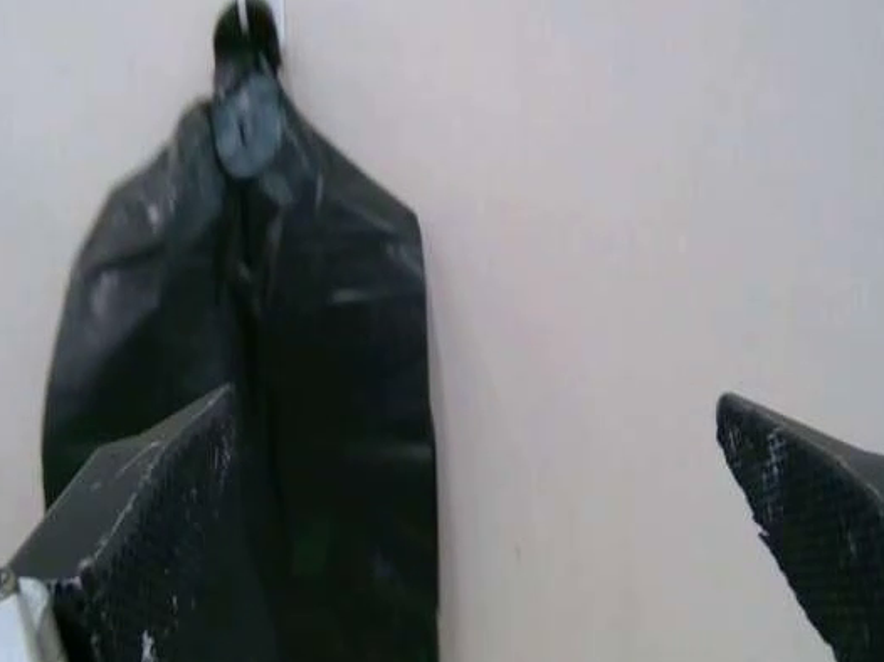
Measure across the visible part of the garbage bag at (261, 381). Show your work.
True span ~ 31.2 cm
Edge pixels: (50, 384), (428, 380)
Span in the image = sqrt((428 - 50)**2 + (384 - 380)**2) = 378 px
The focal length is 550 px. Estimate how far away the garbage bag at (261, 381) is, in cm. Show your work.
Distance = focal length * true span / span in the image = 550 * 31.2 / 378 = 45.4 cm
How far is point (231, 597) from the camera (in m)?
0.49
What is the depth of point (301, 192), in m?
0.48
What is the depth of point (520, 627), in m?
0.51
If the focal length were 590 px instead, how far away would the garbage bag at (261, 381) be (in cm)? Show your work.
Distance = focal length * true span / span in the image = 590 * 31.2 / 378 = 48.7 cm
